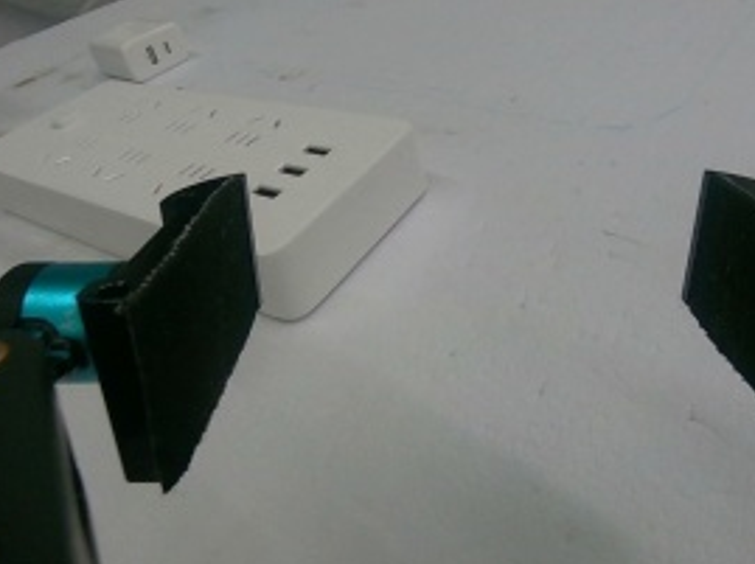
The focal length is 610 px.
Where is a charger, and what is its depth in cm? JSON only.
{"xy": [141, 46], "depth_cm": 41.2}
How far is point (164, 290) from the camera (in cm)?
7.9
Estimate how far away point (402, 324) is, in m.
0.193
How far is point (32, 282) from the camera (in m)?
0.082
